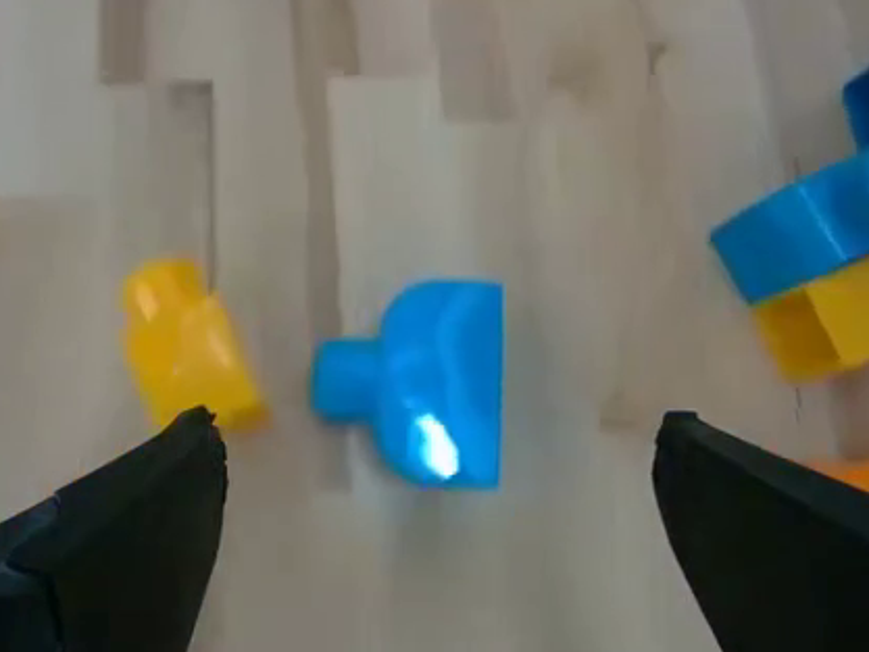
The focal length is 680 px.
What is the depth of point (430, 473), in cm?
19.9
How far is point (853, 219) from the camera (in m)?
0.219
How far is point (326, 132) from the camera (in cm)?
25.6
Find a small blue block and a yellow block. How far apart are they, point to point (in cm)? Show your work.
Small blue block: at (411, 382), depth ≈ 20.6 cm
Yellow block: at (865, 309), depth ≈ 22.3 cm
Difference in the image plane ≈ 15.4 cm
Depth difference = 22.3 − 20.6 = 1.7 cm
Straight-line distance = √(difference in the image plane² + depth difference²) = √(15.4² + 1.7²) = 15.5 cm
